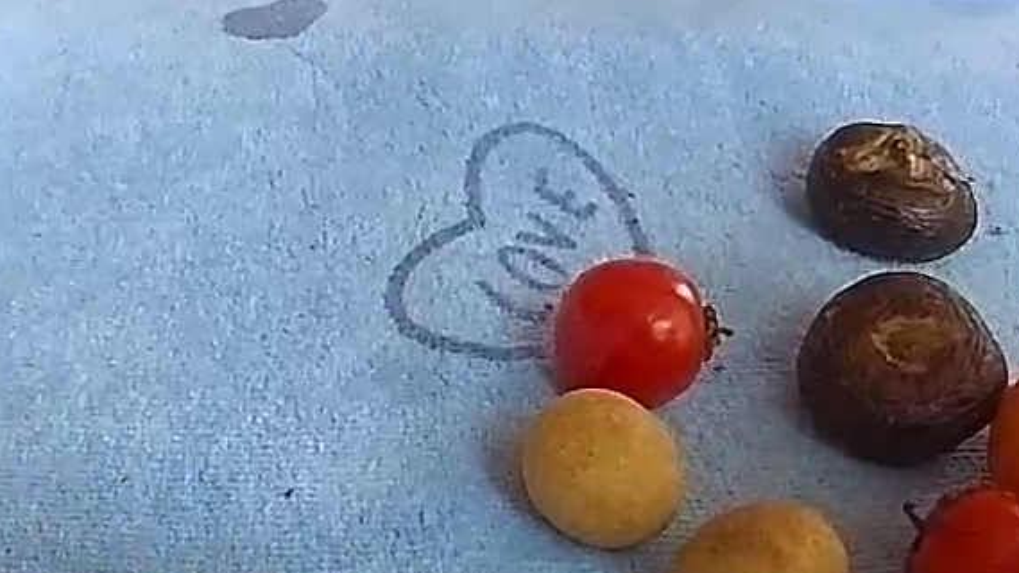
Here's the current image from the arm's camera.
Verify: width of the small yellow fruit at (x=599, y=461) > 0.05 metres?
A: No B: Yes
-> A
